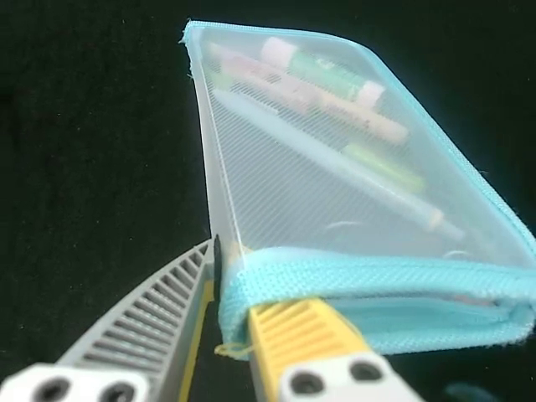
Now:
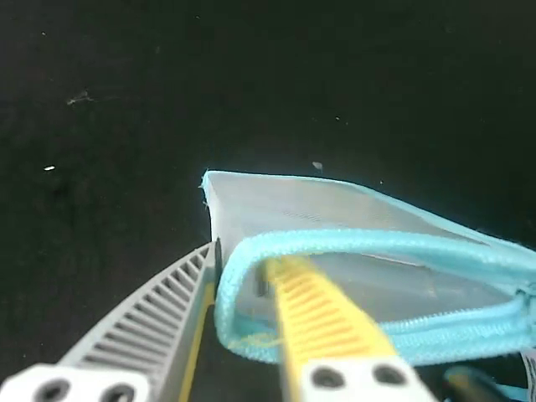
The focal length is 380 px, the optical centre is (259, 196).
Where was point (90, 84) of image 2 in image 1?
out of view
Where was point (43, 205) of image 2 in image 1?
out of view
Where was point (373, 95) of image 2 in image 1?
[412, 27]
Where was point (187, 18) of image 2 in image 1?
out of view
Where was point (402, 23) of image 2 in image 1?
out of view
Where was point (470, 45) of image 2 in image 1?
out of view
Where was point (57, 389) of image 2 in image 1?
on the gripper
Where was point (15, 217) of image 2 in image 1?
out of view
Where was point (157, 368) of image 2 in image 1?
on the gripper
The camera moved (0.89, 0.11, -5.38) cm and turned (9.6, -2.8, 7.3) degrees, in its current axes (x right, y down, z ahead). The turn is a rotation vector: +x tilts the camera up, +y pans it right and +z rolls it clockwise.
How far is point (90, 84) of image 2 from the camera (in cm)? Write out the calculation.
Match in image 1: out of view, so can't triangulate
Depth ≈ 35.3 cm
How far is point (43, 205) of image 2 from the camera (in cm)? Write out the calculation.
Match in image 1: out of view, so can't triangulate
Depth ≈ 31.3 cm
